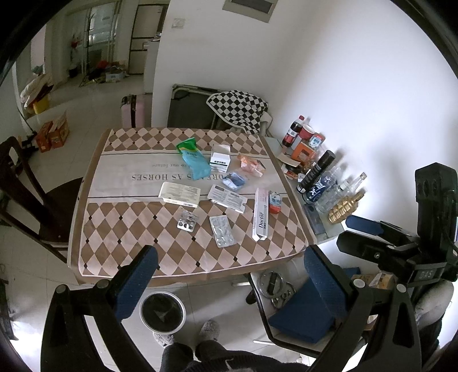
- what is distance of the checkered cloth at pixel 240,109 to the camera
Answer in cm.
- 126cm.
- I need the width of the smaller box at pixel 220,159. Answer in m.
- 0.08m.
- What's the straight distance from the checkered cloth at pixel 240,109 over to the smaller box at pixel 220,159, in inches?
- 30in.
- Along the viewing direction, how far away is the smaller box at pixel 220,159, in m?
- 0.73m.
